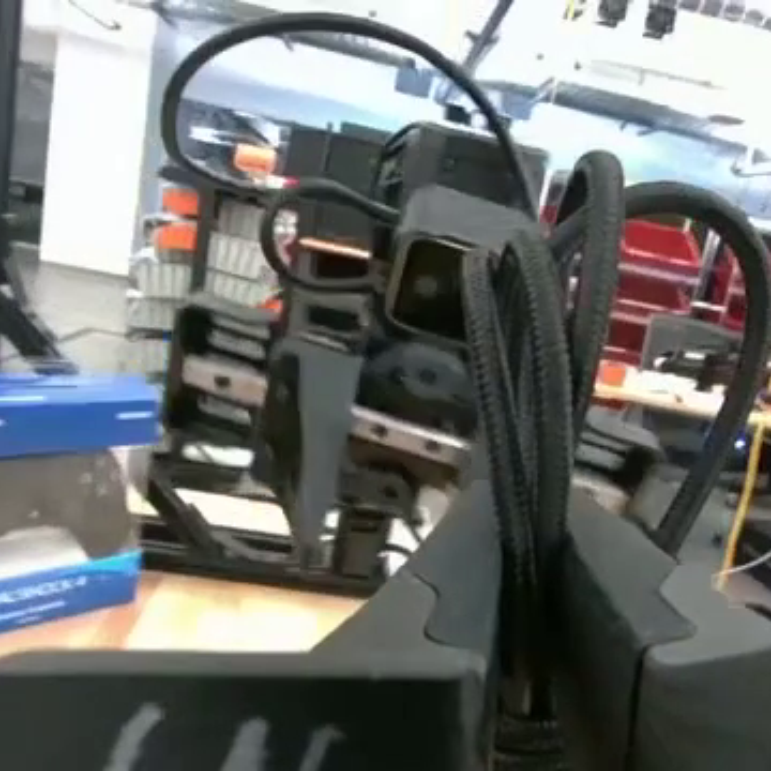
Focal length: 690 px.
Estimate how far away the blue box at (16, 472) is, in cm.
51.4
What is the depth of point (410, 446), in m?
0.26
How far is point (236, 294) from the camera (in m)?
2.57
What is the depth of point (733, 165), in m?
4.99
